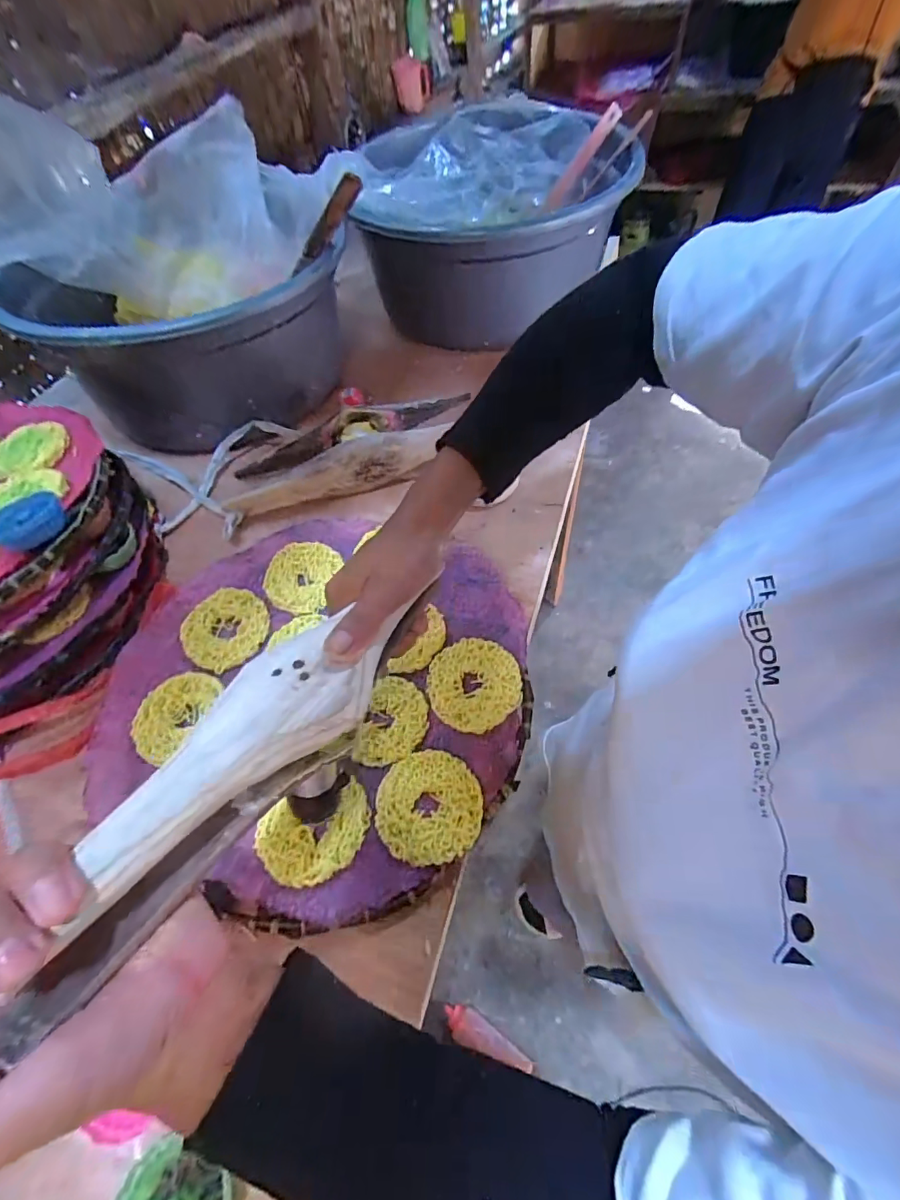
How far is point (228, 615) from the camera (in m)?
0.409
